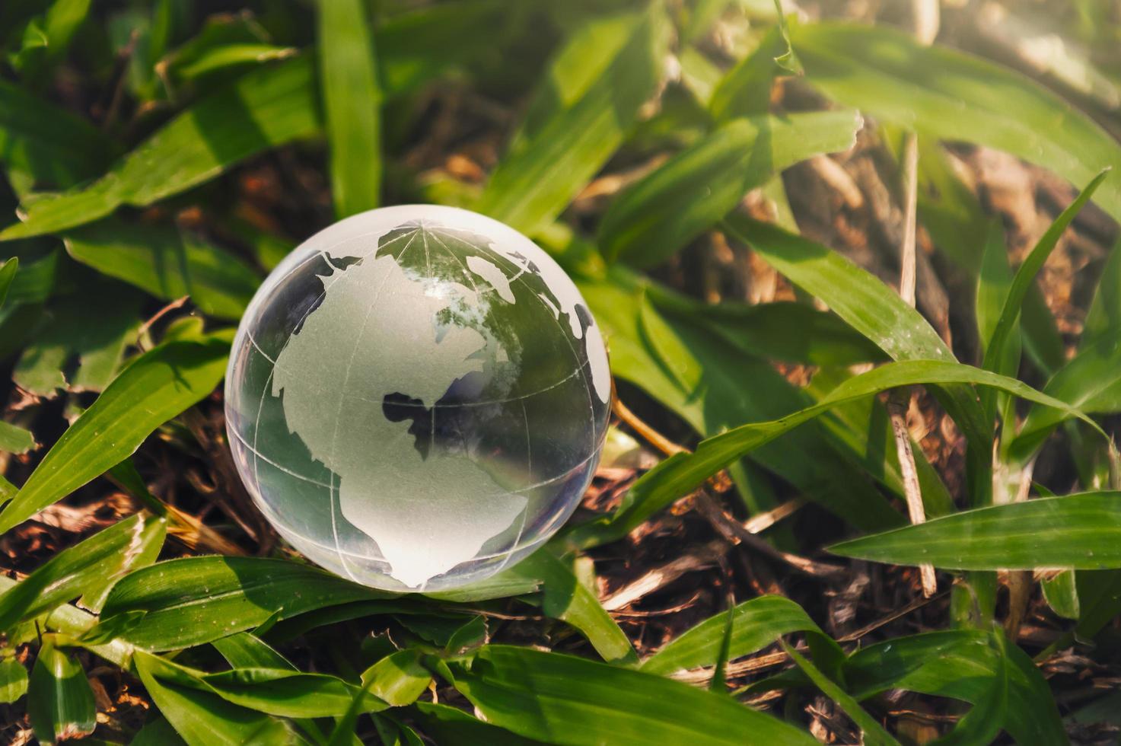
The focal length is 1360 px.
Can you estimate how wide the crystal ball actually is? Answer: around 5.8 cm
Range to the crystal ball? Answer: around 19.7 cm
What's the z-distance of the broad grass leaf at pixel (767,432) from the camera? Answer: around 22.7 cm
